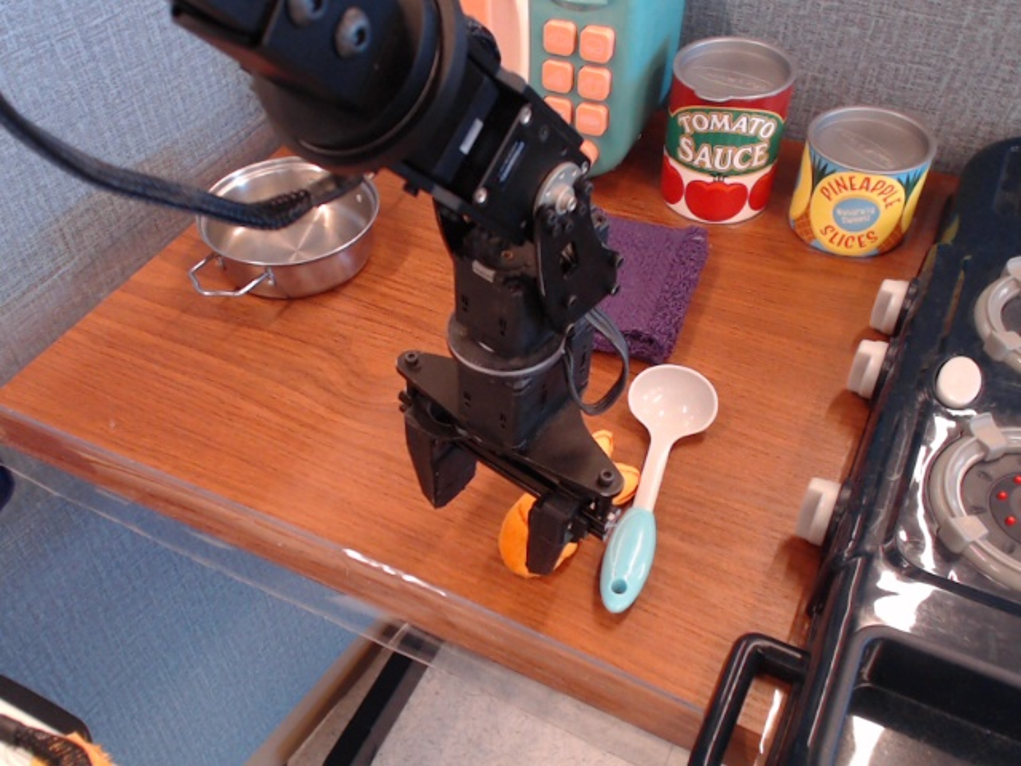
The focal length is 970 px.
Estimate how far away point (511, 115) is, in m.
0.239
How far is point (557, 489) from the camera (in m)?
0.358
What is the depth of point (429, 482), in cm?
39.8
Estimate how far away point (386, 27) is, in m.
0.188
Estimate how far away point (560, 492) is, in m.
0.352
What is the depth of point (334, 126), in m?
0.198
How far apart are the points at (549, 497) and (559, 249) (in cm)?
11.2
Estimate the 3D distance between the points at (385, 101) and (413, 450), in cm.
21.2
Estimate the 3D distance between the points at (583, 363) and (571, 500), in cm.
5.0
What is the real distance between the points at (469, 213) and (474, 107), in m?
0.025
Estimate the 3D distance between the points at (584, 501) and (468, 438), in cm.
5.3
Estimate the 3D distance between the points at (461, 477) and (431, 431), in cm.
4.8
